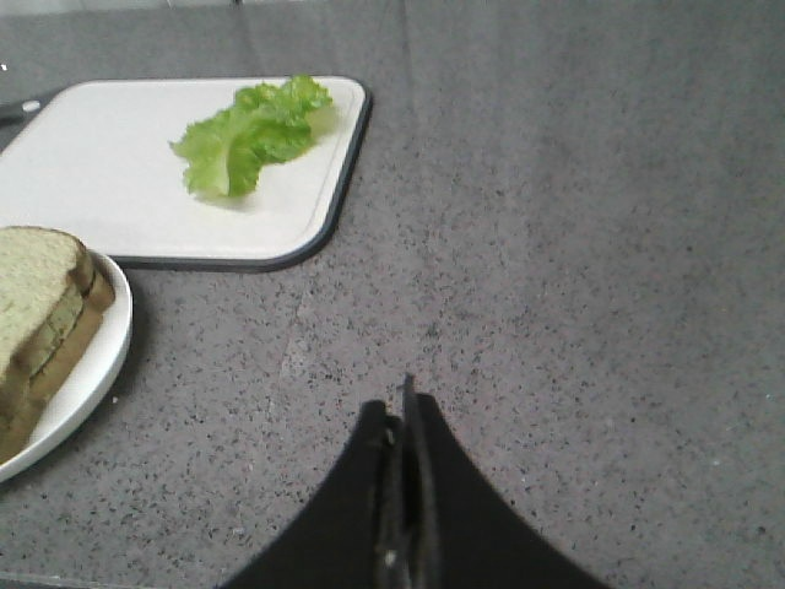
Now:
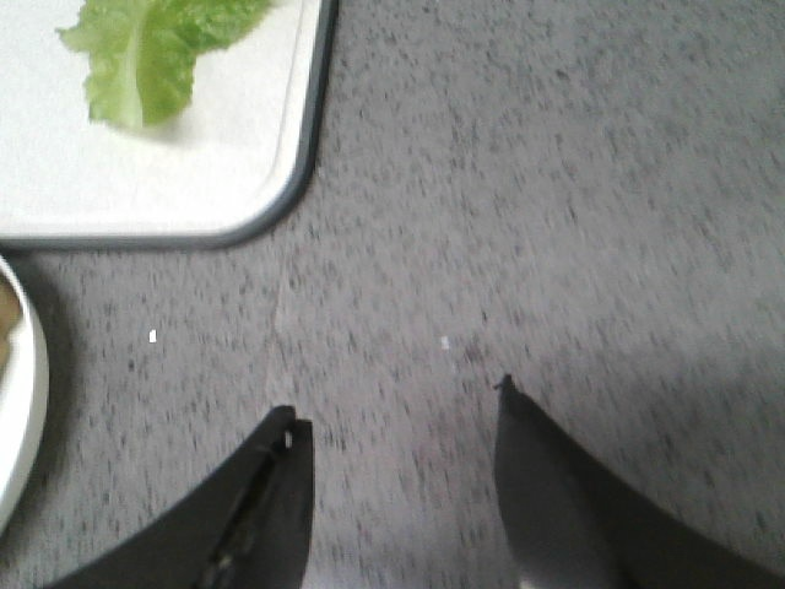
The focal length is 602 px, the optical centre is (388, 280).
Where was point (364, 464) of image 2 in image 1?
[352, 392]
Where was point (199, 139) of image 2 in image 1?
[258, 209]
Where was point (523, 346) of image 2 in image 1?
[465, 330]
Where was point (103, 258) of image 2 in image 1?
[178, 273]
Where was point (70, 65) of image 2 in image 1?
[172, 165]
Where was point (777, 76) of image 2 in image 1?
[629, 201]
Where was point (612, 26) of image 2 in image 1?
[532, 171]
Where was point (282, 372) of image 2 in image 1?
[300, 340]
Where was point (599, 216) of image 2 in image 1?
[518, 264]
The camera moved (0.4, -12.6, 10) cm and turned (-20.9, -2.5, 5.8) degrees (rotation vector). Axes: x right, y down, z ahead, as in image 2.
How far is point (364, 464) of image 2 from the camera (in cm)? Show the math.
Same point in image 1: (352, 392)
Lens distortion: small
Without the rotation = (352, 392) rotated by (20.9, 2.5, -5.8) degrees = (379, 172)
Disparity in y = 172 - 464 = -292 px
Pixels from centre = 172 - 280 = -108 px
Depth = (focal length * move down - pixels from centre * move ahead) / disparity = (602 * (-12.6) - (-108) * 10) / (-292) = (-7585.2 - (-1080)) / (-292) = -6505.2 / (-292) = 22.3 cm
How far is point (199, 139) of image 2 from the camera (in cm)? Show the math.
Same point in image 1: (258, 209)
Lens distortion: small
Without the rotation = (258, 209) rotated by (20.9, 2.5, -5.8) degrees = (253, -18)
Disparity in y = -18 - 139 = -157 px
Pixels from centre = -18 - 280 = -298 px
Depth = (focal length * move down - pixels from centre * move ahead) / disparity = (602 * (-12.6) - (-298) * 10) / (-157) = (-7585.2 - (-2980)) / (-157) = -4605.2 / (-157) = 29.3 cm
